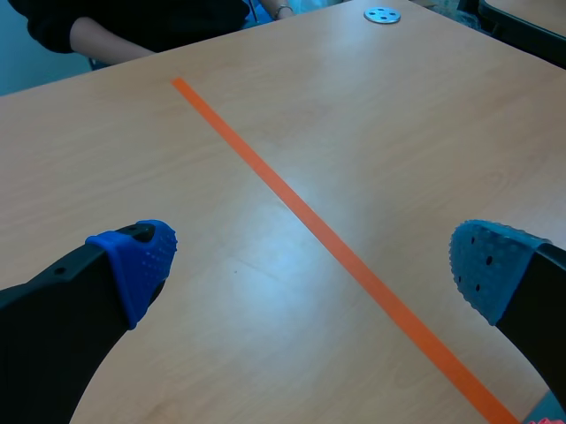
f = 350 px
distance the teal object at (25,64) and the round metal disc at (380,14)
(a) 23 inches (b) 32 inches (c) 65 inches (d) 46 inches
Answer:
b
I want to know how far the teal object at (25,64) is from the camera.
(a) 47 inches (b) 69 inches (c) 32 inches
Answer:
c
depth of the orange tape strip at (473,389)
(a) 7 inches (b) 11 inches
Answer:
b
